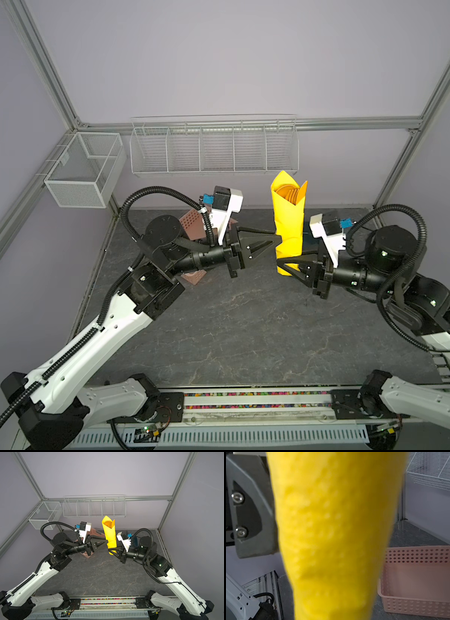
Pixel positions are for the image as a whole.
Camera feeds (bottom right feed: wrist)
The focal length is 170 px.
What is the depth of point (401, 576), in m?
0.62
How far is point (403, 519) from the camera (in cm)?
91.9
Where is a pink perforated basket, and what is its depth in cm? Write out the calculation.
Position in the image: (439, 581)
Opposite edges: (442, 617), (449, 545)
Size in the image = sqrt((449 - 442)^2 + (617 - 545)^2) = 72 px
Real size: about 22.8 cm
Depth = focal length * real size / size in the image = 170 * 22.8 / 72 = 53.8 cm
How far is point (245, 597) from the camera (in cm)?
45.6
